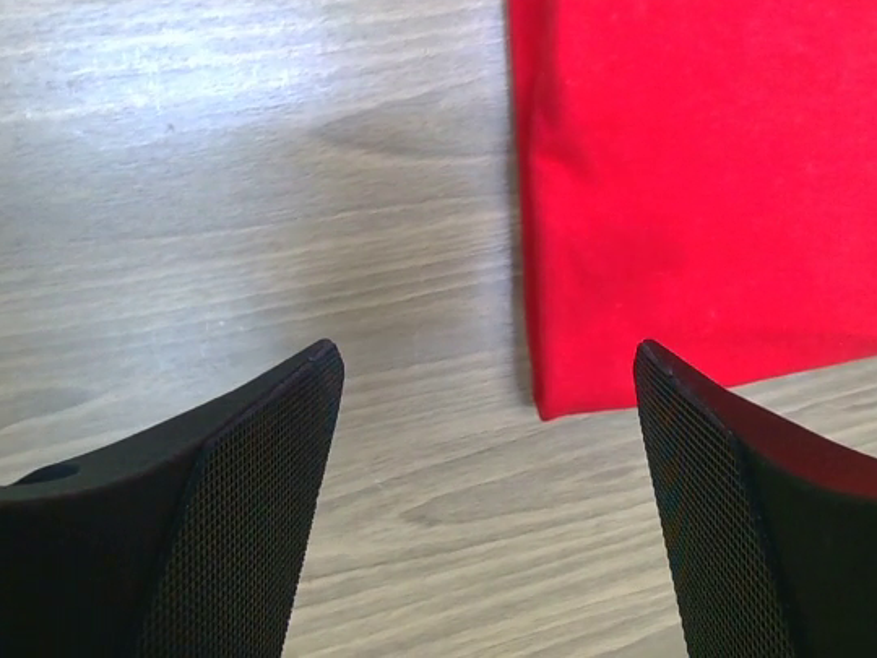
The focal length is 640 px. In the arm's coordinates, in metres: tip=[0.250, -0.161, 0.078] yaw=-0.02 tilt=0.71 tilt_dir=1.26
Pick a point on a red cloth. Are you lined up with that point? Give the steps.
Red cloth: at (772, 69)
Where the gripper would land, going straight down: (443, 293)
Error right in the image ≈ 0.115 m
Error up in the image ≈ 0.074 m
Image right, in the arm's axes = (cos(yaw), sin(yaw)) = (cos(-0.02), sin(-0.02)) = (1.000, -0.020)
Image up, in the arm's axes = (-sin(yaw), cos(yaw)) = (0.020, 1.000)
Move = error right × image right + error up × image up = 0.115 × (1.000, -0.020) + 0.074 × (0.020, 1.000) = (0.116, 0.072) m
Target = tip + move = (0.250, -0.161) + (0.116, 0.072) = (0.366, -0.089) m
Length of the move = √(0.116² + 0.072²) = 0.137 m
Lined up (within 0.02 m)? 0.137 ≥ 0.02, so no
